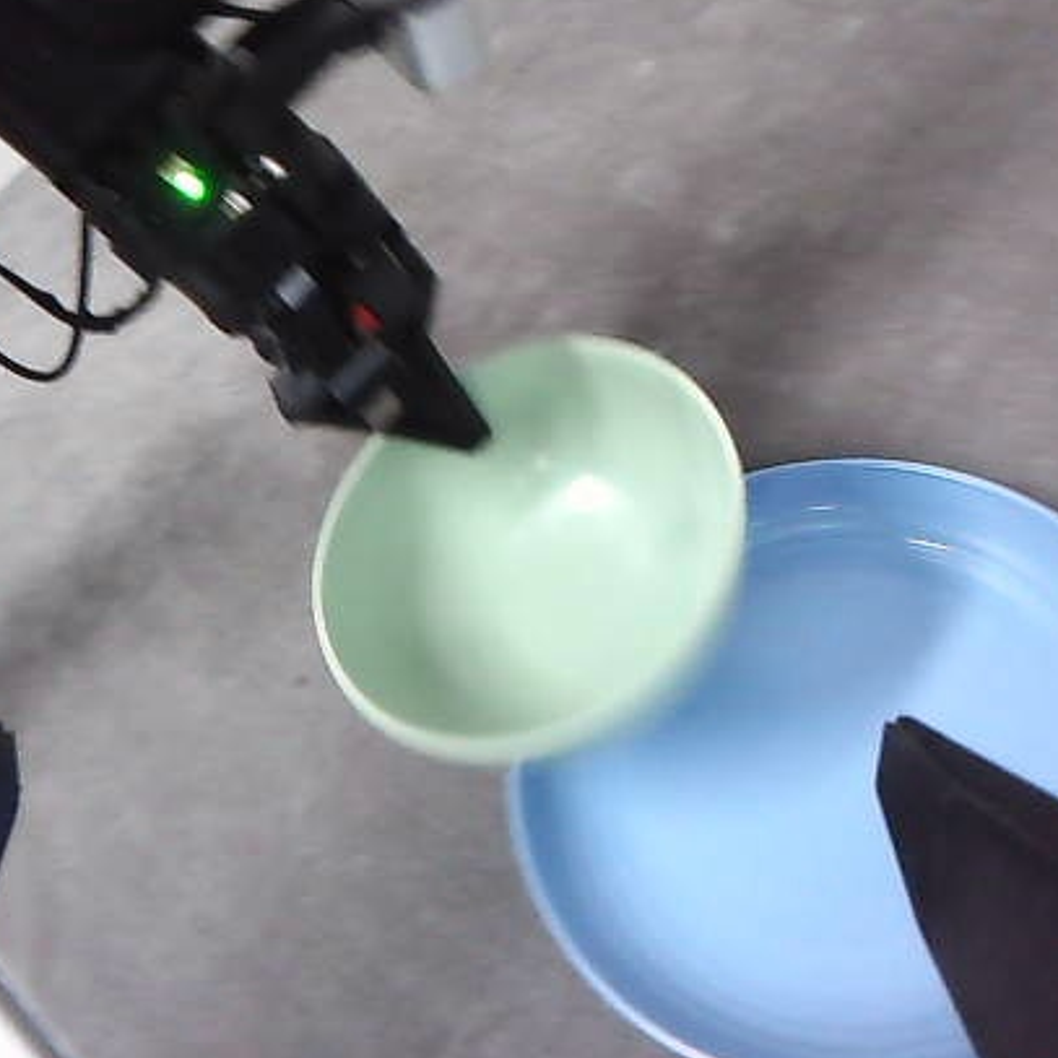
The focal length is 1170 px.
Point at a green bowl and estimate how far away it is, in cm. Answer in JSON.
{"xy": [516, 596], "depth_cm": 40.4}
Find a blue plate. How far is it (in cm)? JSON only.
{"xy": [705, 859], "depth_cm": 36.6}
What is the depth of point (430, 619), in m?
0.399
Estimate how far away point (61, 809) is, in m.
0.481
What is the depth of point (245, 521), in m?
0.535
